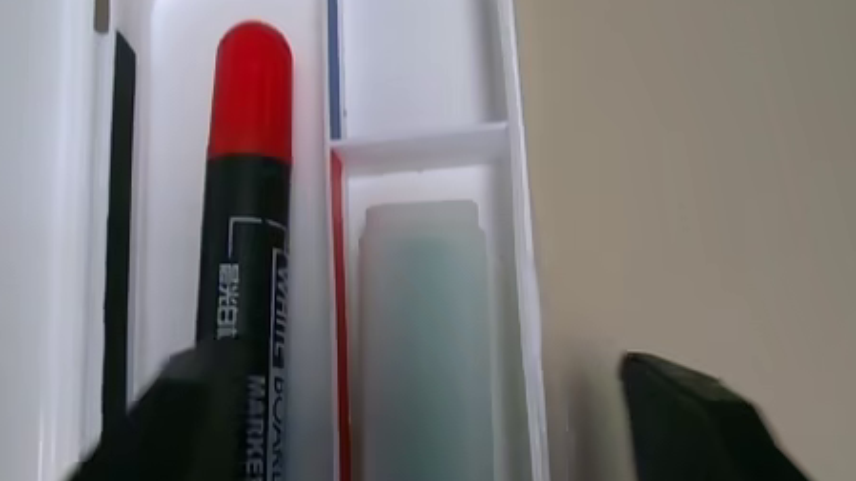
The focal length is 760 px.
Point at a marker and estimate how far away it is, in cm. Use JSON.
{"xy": [244, 220], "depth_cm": 15.1}
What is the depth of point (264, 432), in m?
0.144
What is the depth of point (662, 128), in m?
0.154
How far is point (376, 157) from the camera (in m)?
0.159
